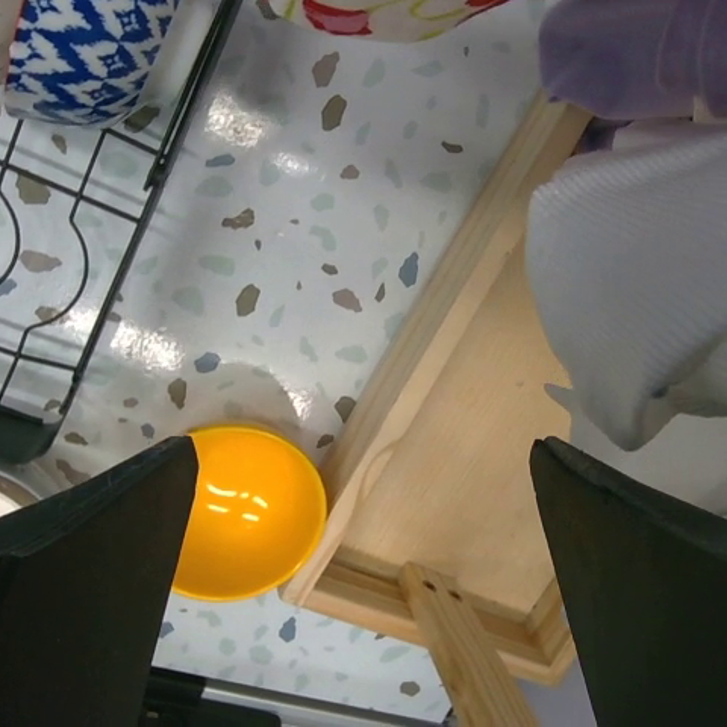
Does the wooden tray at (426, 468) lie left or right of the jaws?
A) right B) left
A
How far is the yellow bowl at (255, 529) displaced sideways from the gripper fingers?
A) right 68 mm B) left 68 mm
B
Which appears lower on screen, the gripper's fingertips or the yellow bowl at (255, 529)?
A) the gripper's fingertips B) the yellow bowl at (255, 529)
B
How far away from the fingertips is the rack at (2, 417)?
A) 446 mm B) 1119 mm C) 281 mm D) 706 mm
C
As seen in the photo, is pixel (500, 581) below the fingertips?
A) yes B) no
A
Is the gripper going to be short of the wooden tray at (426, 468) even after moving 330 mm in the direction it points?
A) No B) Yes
A
